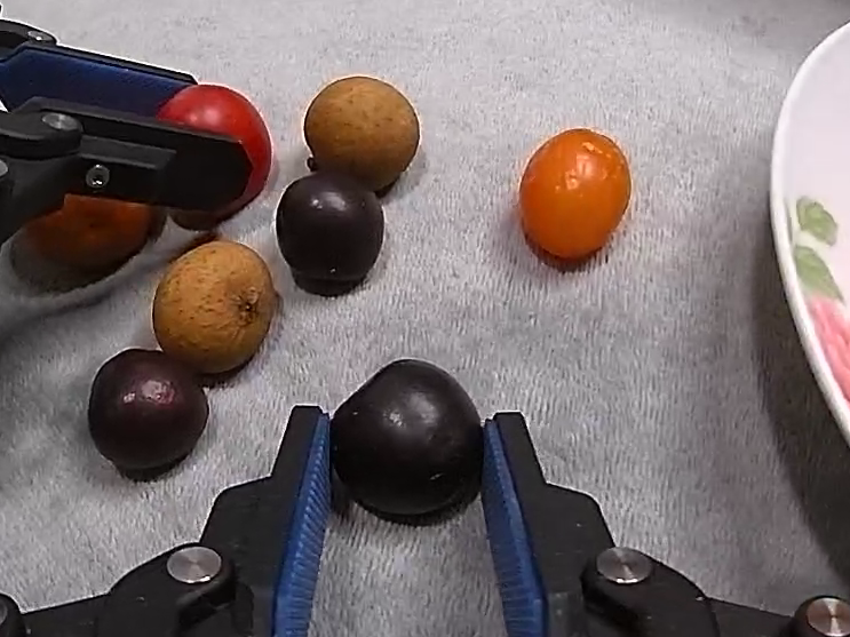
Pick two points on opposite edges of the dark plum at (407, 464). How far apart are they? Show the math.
Actual span ≈ 2.9 cm
Opposite edges: (407, 359), (407, 524)
Apparent span = 524 − 359 = 165 px
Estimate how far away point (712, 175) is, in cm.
15.7
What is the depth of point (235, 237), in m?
0.167
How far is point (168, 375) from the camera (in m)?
0.127
